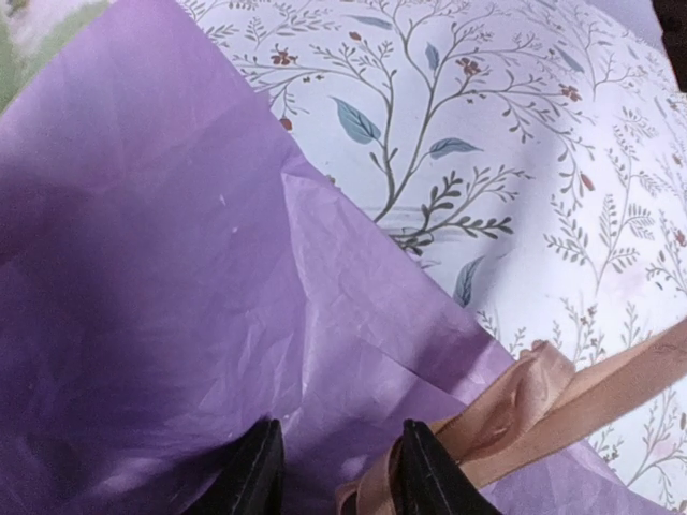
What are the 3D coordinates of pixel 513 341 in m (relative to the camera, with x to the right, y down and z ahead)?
(0.062, 0.032, 0.119)

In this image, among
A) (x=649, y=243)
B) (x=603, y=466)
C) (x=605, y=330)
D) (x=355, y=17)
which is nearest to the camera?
(x=603, y=466)

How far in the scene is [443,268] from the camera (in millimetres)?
129

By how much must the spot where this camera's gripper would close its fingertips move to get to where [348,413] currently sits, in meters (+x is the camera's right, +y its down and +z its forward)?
(0.002, -0.006, 0.003)

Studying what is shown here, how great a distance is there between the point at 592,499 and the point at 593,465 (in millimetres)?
14

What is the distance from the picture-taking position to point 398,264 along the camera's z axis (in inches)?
4.77

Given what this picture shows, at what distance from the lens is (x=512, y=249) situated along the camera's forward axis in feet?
0.444

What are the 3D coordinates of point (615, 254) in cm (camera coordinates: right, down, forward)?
(13.1, 0.1, 14.0)

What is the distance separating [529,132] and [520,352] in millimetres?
115

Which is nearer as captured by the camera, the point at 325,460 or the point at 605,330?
the point at 325,460

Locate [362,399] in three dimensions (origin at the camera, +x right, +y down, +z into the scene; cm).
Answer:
(0.6, 4.2, 9.9)

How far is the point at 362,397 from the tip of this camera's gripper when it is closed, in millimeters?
13

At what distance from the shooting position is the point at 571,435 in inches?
2.68

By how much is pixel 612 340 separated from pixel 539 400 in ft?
0.281

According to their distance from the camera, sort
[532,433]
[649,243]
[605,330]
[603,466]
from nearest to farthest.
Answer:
[532,433]
[603,466]
[605,330]
[649,243]

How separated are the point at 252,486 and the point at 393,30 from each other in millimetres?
232

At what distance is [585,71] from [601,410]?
0.841 feet

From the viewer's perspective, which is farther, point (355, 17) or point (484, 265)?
point (355, 17)

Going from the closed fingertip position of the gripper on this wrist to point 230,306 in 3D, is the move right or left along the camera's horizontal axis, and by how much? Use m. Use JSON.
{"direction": "left", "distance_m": 0.030}

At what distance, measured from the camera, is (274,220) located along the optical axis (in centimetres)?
11.3

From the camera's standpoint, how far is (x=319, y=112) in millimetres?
156

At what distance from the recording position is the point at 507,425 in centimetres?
7.4

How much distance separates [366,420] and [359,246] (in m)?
0.055

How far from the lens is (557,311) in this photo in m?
0.125

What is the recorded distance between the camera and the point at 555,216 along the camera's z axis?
14.5 centimetres

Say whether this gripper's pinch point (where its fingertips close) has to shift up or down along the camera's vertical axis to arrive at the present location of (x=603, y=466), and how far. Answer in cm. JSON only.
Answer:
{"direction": "down", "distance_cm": 3.1}

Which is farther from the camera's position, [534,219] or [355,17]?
[355,17]
